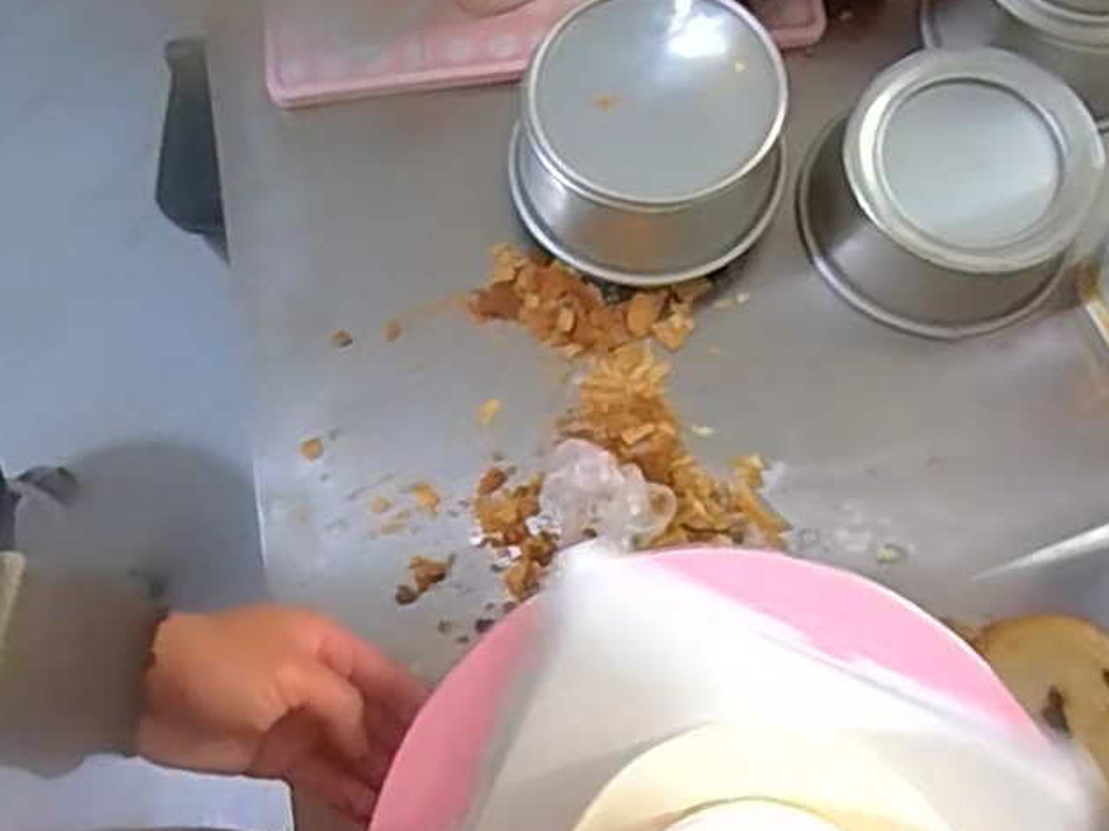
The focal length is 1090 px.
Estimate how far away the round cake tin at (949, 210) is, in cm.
63.7
